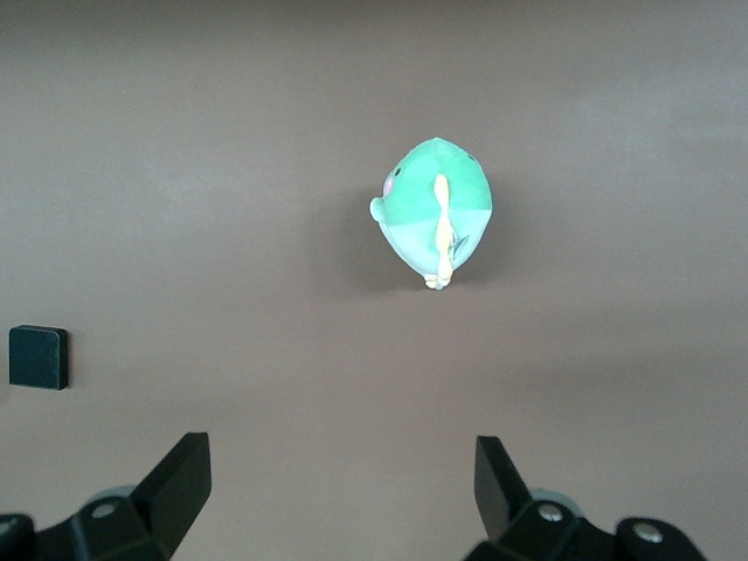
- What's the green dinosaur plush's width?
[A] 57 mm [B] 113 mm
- [B]
